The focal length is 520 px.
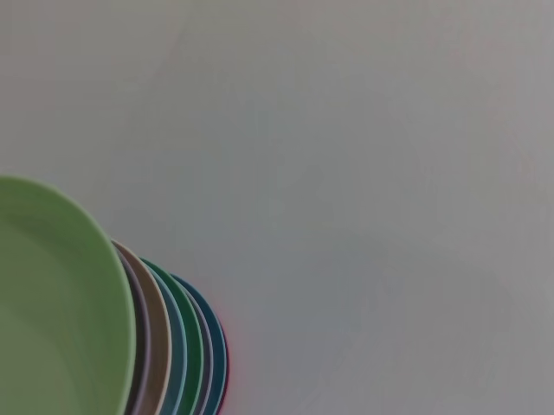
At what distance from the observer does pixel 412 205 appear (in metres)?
0.541

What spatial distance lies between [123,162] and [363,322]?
1.091 feet

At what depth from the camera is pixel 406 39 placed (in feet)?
2.010

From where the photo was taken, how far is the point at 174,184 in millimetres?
600

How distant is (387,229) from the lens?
537mm

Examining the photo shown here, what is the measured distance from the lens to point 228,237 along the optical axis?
0.563 meters

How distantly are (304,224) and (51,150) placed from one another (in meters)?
0.321

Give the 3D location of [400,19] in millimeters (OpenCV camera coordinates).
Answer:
(139, -224, 624)

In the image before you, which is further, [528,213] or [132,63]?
[132,63]

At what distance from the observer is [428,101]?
22.77 inches

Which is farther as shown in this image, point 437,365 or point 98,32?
point 98,32

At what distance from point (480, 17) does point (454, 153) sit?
0.176 metres

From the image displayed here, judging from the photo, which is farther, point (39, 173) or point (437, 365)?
point (39, 173)

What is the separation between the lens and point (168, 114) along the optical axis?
636 millimetres

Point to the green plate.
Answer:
(52, 303)

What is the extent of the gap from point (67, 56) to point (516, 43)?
1.756 ft

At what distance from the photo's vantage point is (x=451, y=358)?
49.1 centimetres

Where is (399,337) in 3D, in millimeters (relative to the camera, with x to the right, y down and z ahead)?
(111, 123, 502)
